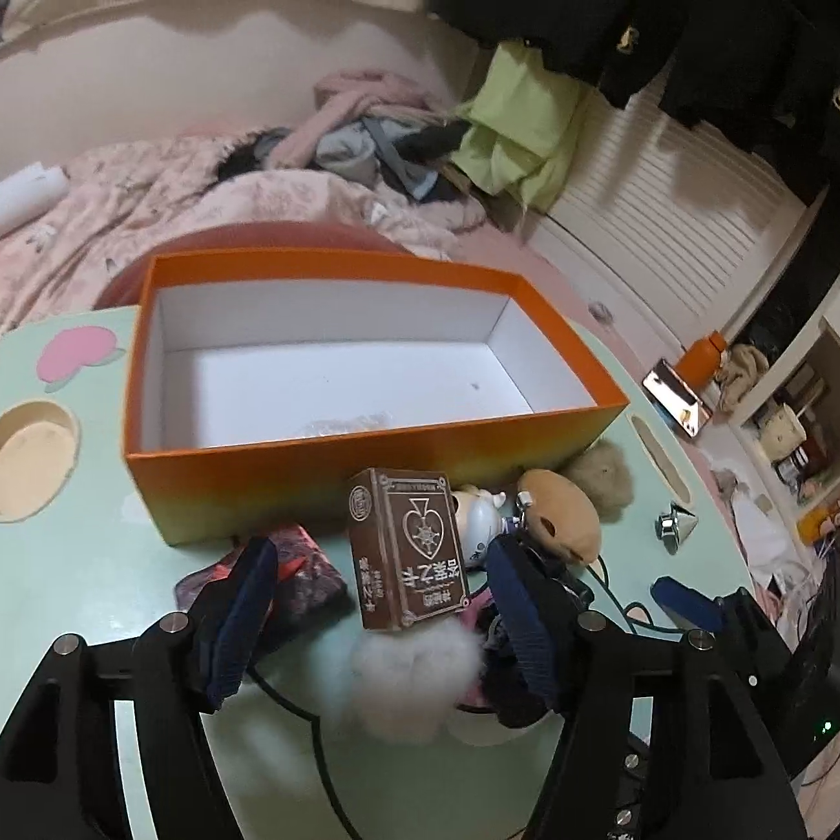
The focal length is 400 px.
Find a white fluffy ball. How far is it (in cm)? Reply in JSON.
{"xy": [415, 672], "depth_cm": 12.0}
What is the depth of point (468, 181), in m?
0.88
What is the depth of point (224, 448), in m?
0.11
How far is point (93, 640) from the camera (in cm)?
11.5
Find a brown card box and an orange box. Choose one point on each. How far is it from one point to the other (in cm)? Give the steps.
Brown card box: pixel (409, 550), depth: about 13.4 cm
Orange box: pixel (318, 479), depth: about 14.2 cm
Difference across the image: about 4.0 cm
Depth difference = 14.2 - 13.4 = 0.8 cm
Total distance = sqrt(difference across the image^2 + depth difference^2) = sqrt(4.0^2 + 0.8^2) = 4.1 cm
